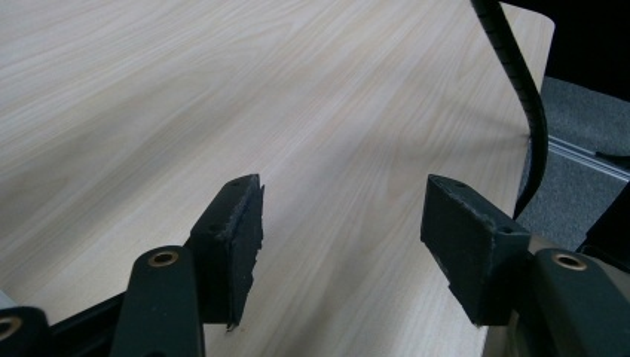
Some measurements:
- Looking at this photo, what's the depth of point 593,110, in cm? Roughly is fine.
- Around 131 centimetres.
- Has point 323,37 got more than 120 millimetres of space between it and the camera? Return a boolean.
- True
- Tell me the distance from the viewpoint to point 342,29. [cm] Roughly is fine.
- Around 32 centimetres.
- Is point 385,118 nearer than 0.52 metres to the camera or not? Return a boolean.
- True
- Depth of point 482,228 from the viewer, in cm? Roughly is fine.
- Around 7 centimetres.
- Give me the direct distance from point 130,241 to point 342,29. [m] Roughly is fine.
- Around 0.27 metres.
